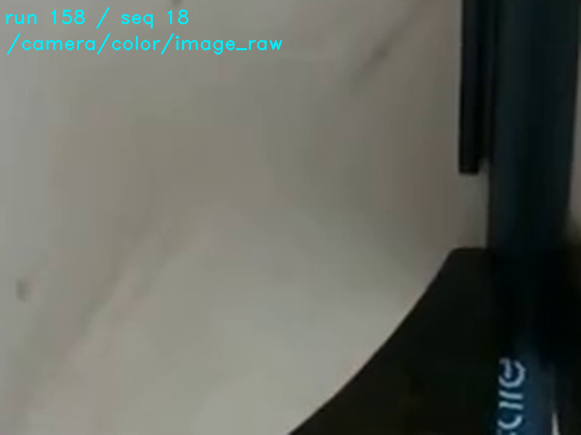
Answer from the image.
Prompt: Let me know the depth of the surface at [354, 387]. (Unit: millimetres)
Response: About 70 millimetres

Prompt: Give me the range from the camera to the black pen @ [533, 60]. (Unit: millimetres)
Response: About 85 millimetres

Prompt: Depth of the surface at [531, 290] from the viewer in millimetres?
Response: About 88 millimetres

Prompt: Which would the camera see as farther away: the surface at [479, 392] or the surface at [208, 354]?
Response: The surface at [208, 354]

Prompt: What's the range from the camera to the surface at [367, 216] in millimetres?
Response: About 98 millimetres

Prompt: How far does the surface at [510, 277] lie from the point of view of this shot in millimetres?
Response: About 94 millimetres

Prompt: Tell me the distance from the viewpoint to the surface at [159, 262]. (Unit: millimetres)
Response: About 105 millimetres

